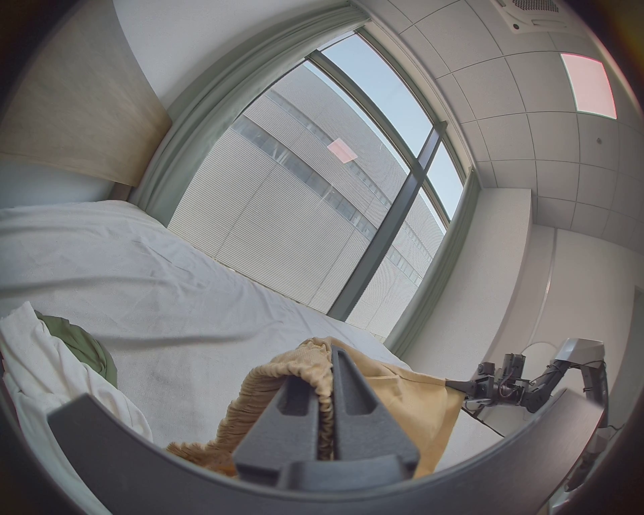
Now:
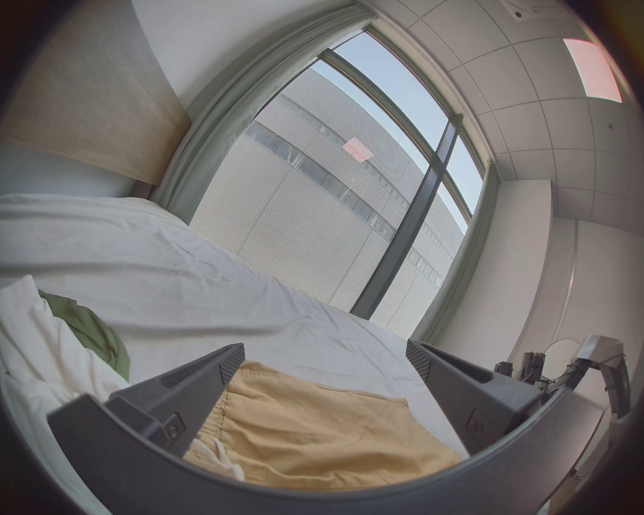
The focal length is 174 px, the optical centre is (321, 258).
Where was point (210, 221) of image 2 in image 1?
[190, 220]
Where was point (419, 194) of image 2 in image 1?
[400, 197]
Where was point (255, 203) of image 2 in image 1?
[235, 203]
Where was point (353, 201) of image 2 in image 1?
[337, 200]
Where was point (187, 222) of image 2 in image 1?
[166, 224]
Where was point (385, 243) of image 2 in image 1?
[366, 242]
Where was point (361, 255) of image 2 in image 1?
[341, 255]
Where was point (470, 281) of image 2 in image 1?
[449, 282]
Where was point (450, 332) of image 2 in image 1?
[427, 331]
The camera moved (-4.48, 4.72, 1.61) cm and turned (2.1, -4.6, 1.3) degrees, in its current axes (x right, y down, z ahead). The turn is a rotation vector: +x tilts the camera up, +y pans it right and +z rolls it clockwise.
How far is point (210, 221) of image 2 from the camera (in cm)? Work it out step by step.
In image 1: (190, 220)
Lens distortion: too large to triangulate
Depth by eye ≈ 93.7 cm
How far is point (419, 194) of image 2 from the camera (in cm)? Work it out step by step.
In image 1: (400, 197)
Lens distortion: too large to triangulate
Depth by eye ≈ 141.7 cm
